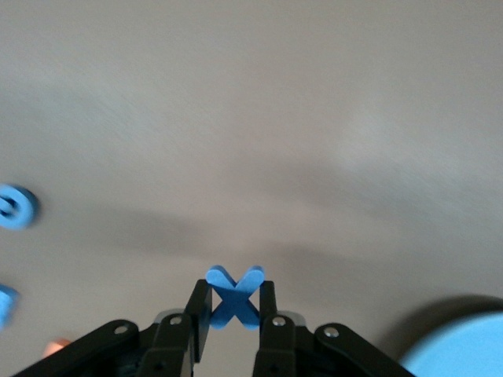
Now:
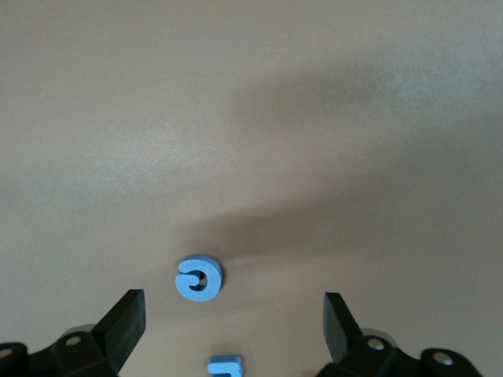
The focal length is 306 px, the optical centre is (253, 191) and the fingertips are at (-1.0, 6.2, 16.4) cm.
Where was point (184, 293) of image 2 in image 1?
out of view
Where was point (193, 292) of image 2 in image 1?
[1, 216]
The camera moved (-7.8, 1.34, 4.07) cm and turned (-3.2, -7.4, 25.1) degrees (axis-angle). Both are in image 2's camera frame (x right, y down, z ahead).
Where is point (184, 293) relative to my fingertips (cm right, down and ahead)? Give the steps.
Same point in image 1: out of view, so can't triangulate
Estimated depth: about 21.4 cm
Right of the camera = (x - centre x) * depth / focal length = (184 - 253) * 21.4 / 306 = -4.8 cm
Down from the camera = (y - centre y) * depth / focal length = (293 - 191) * 21.4 / 306 = 7.1 cm
From the fingertips = (right, down, depth) - fingertips = (-4.8, 7.1, 21.4) - (-1.0, 6.2, 16.4) = (-3.8, 0.9, 5.0) cm
If I closed now, would that point be between the fingertips? no
